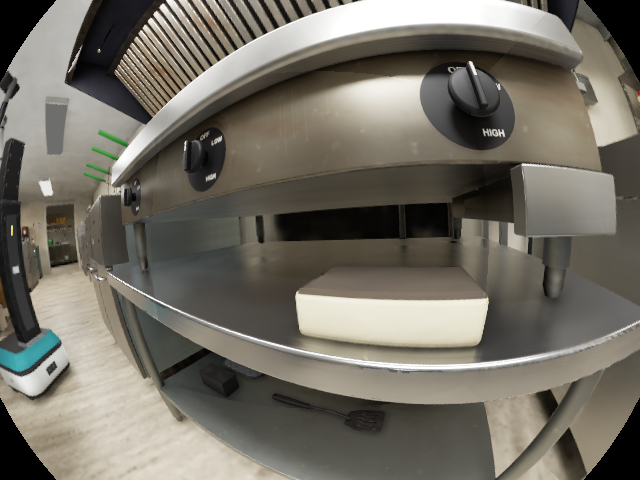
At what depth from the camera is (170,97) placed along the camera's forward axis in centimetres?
101.3

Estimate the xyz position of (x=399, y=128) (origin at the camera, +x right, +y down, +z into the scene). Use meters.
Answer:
(0.064, -0.090, 0.149)

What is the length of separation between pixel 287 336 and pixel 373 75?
0.783 ft

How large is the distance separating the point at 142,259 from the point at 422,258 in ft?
2.32

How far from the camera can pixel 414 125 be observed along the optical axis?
0.14 meters

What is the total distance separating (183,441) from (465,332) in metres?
0.92

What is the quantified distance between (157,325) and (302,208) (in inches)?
28.89

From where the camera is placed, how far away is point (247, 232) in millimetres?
1162

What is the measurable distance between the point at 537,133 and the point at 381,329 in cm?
21.0

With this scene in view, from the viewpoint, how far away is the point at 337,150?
0.17 meters

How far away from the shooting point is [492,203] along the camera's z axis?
17.2 centimetres

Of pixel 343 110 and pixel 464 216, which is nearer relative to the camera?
pixel 343 110

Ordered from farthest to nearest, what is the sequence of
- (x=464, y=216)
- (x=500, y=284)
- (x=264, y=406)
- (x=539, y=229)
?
(x=264, y=406), (x=464, y=216), (x=500, y=284), (x=539, y=229)

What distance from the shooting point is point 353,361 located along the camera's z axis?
0.413 ft

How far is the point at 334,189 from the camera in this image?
0.28 m

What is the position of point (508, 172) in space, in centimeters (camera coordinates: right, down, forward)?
(18.0, -6.4, 14.2)

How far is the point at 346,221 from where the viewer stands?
3.049ft

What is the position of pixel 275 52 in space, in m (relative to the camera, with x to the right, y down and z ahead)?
(-0.042, -0.178, 0.146)

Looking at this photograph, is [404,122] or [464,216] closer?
[404,122]

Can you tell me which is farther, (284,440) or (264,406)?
(264,406)

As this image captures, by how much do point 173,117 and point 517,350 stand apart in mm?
439

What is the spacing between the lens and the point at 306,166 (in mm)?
185

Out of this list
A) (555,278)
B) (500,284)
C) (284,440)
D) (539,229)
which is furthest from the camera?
(284,440)
